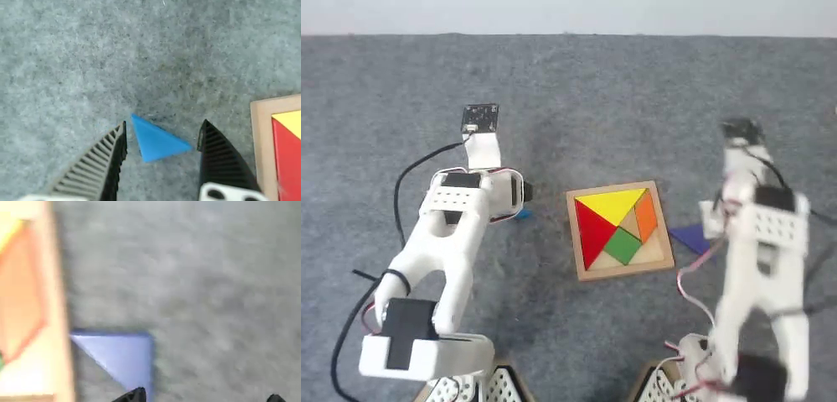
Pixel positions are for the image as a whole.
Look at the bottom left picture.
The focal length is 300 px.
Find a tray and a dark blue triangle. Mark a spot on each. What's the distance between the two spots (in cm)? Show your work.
Tray: pixel (61, 329), depth ≈ 17.4 cm
Dark blue triangle: pixel (120, 358), depth ≈ 18.0 cm
Gap across the image ≈ 3.8 cm
Depth gap = 18.0 − 17.4 = 0.6 cm
Distance = √(gap across the image² + depth gap²) = √(3.8² + 0.6²) = 3.8 cm
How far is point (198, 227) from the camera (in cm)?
17.5
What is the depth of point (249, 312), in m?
0.19
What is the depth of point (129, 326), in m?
0.18
